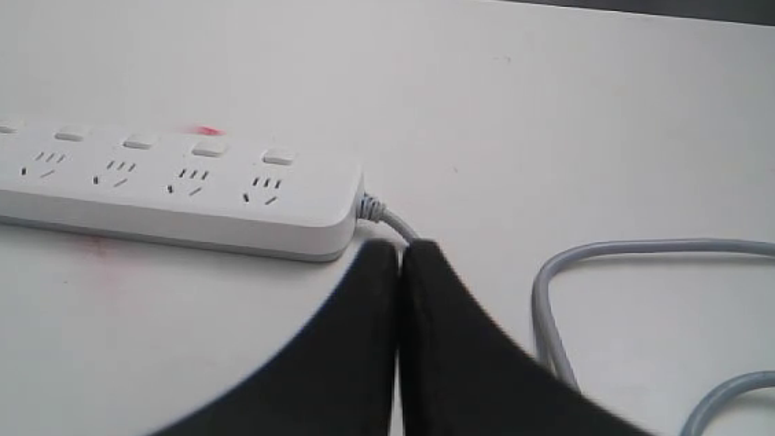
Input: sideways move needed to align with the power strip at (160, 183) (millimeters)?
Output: left: 128
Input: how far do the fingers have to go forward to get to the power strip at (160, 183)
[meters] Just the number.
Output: 0.248
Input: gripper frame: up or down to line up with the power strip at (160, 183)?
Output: down
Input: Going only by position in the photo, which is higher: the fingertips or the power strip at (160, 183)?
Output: the power strip at (160, 183)
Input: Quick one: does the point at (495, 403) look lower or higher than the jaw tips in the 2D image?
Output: lower
